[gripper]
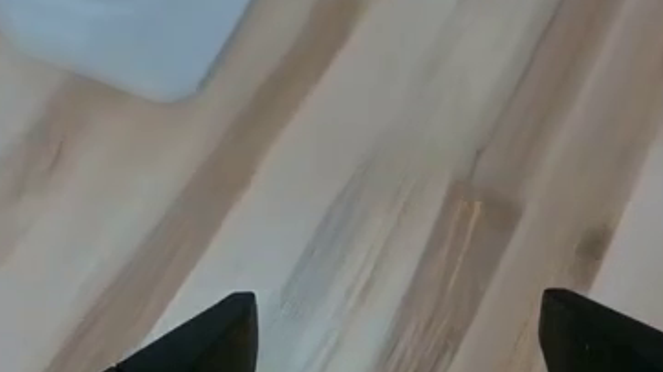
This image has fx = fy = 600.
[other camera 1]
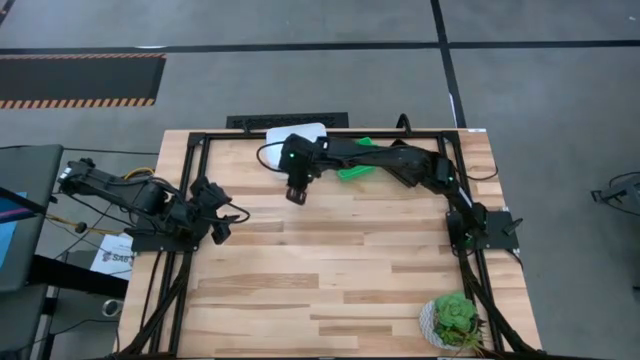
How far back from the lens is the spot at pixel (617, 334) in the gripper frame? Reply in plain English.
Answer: Close to 0.082 m.
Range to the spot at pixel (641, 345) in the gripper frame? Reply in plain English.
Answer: That's 0.077 m.
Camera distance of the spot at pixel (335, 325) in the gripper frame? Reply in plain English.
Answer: Depth: 0.279 m.
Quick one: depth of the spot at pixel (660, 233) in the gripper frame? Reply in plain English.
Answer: Its depth is about 0.290 m.
